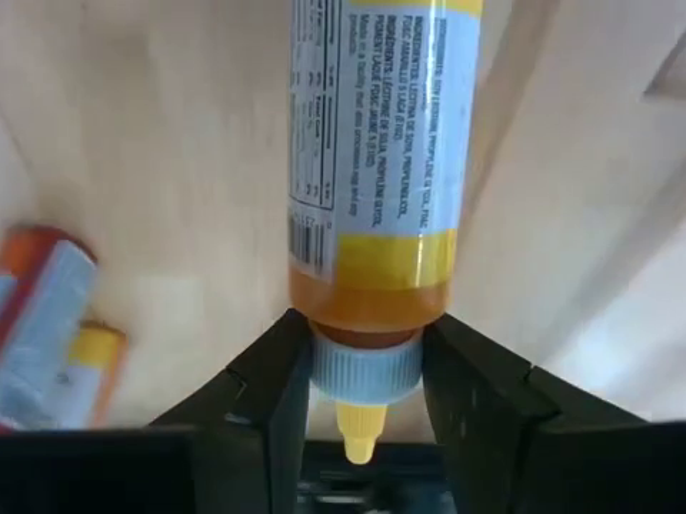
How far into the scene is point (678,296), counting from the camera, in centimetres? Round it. Looks like 20 cm.
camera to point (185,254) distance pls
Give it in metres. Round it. Estimated at 0.17 m.
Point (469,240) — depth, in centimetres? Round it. The depth is 17 cm.
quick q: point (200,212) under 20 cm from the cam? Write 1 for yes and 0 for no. 1
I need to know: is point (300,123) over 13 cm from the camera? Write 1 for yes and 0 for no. 0
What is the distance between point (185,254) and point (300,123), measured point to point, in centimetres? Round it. It comes to 11 cm.
